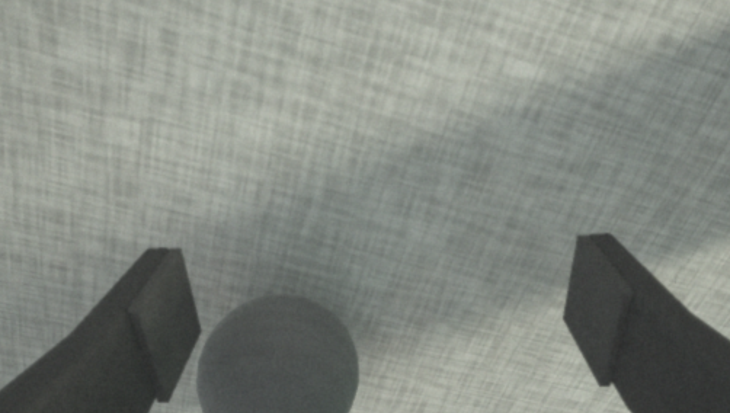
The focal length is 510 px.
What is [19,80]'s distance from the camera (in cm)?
12.7

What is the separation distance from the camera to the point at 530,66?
0.123 metres

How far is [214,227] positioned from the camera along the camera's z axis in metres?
0.142

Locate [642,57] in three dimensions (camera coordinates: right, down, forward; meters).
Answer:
(0.067, -0.036, 0.122)

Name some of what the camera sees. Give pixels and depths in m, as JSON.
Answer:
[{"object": "ball", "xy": [278, 375], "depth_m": 0.116}]

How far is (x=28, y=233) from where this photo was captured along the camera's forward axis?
144mm

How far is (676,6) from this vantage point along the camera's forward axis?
0.384ft

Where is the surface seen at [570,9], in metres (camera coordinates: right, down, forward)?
(0.048, -0.045, 0.118)

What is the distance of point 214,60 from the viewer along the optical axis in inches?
4.88

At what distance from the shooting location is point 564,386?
166 mm

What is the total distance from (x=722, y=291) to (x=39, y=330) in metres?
0.209

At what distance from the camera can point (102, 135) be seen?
13.2cm
